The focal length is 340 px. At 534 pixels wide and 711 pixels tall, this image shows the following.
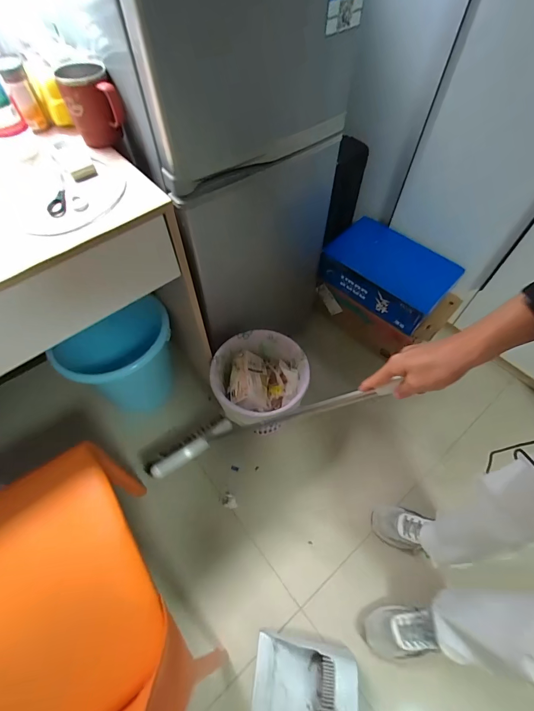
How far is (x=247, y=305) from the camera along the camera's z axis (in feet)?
4.126

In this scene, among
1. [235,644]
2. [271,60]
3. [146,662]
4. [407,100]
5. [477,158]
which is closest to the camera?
[146,662]

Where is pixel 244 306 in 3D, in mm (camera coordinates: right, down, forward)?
(-83, -184, 1255)

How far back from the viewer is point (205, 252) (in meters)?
1.012

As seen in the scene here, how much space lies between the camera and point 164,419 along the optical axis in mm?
1191

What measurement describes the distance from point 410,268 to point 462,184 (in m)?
0.323

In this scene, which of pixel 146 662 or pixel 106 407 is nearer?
pixel 146 662

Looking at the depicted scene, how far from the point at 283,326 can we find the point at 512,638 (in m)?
1.073

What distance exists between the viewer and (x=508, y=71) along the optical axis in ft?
3.172

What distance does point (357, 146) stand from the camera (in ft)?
3.401

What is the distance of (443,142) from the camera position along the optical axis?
1069mm

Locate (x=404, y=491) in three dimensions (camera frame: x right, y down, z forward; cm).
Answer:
(43.6, 43.2, 107.0)

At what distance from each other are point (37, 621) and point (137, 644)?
172 millimetres

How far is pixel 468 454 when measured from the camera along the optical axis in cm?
112.6

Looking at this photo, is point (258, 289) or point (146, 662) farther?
point (258, 289)

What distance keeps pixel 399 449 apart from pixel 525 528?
1.898 ft

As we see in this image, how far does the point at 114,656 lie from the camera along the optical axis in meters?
0.561

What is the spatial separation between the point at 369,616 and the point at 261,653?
0.929ft

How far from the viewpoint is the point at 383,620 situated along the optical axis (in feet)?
2.747

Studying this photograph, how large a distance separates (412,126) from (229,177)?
2.537 ft

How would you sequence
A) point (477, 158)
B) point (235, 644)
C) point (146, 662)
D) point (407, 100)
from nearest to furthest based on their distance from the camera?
1. point (146, 662)
2. point (235, 644)
3. point (407, 100)
4. point (477, 158)

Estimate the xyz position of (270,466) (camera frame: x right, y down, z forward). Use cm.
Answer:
(1.1, 36.1, 109.4)

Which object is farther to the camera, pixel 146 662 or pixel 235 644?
pixel 235 644
